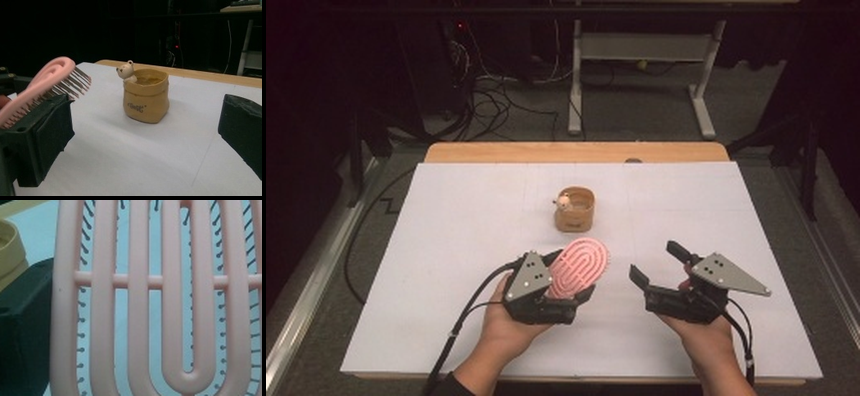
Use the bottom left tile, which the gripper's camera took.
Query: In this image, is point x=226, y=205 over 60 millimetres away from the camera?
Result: yes
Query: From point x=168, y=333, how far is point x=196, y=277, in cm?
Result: 1.7
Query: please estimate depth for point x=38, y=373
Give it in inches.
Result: 3.2
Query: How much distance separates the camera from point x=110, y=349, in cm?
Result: 7.8
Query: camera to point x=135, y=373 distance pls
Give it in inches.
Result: 3.0
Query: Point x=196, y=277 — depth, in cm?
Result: 7.7
